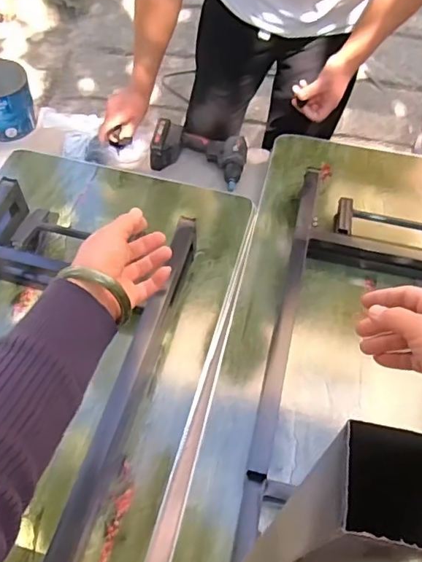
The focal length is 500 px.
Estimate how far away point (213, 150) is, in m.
1.174
